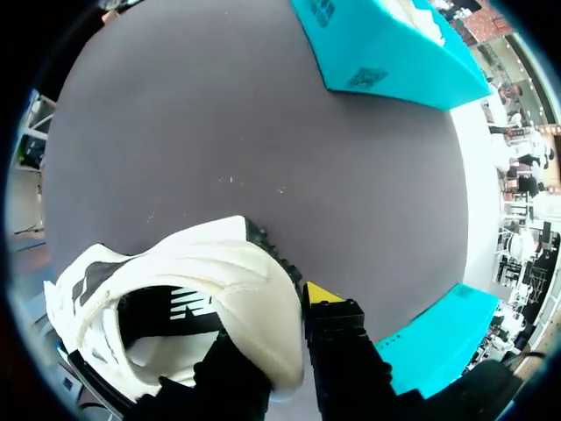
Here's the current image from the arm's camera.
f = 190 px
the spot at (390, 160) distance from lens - 22.5cm
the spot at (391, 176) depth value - 22.7cm
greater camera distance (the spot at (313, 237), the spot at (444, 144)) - The spot at (444, 144)
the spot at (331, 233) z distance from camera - 21.5cm
